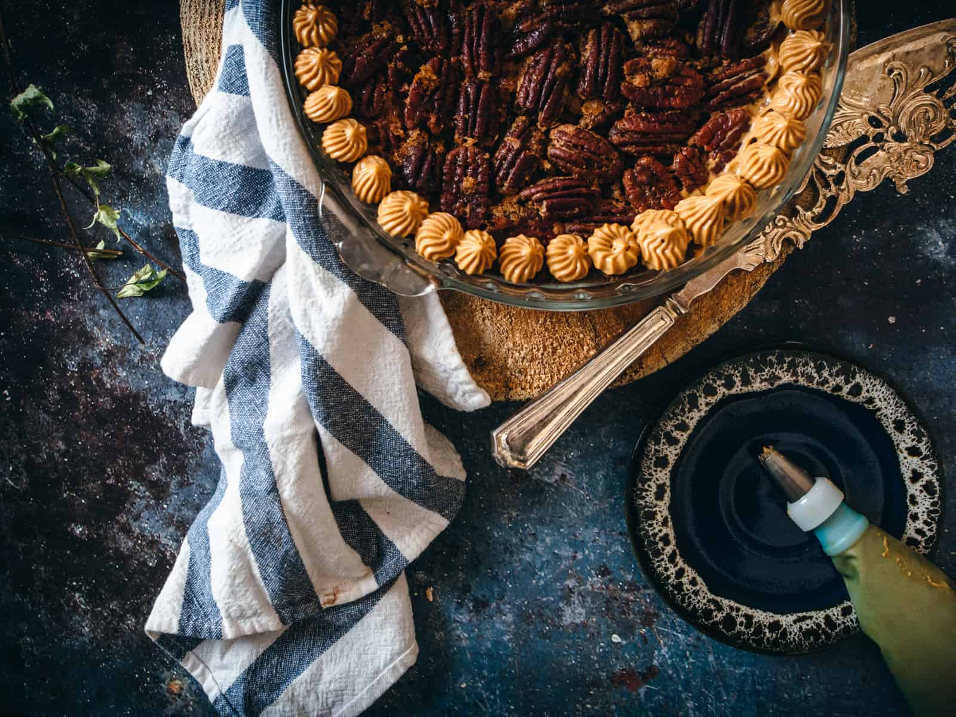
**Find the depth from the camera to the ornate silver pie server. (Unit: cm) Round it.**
33

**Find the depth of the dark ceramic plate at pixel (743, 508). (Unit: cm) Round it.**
35

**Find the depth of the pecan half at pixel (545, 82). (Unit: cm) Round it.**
31

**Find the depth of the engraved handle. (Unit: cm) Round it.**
32

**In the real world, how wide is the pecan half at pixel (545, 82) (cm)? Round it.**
2

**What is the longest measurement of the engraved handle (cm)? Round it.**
10

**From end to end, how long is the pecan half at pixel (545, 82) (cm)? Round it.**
4

